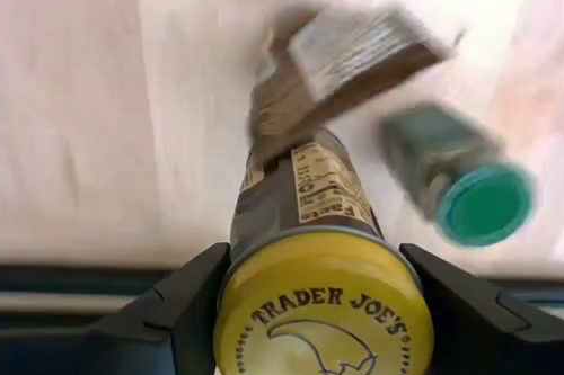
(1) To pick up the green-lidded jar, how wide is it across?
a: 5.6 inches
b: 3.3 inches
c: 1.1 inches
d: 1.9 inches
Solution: d: 1.9 inches
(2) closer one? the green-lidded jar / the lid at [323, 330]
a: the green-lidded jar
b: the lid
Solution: b: the lid
